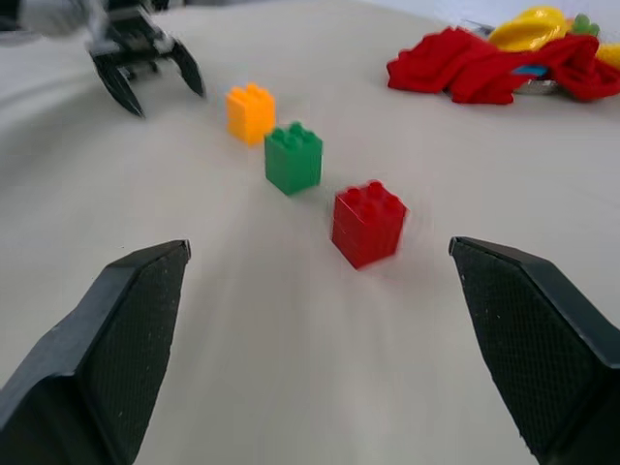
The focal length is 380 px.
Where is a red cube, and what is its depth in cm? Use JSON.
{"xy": [368, 223], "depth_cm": 20.3}
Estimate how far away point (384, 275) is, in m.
0.223
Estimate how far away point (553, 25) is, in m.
0.450
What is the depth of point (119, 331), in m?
0.063
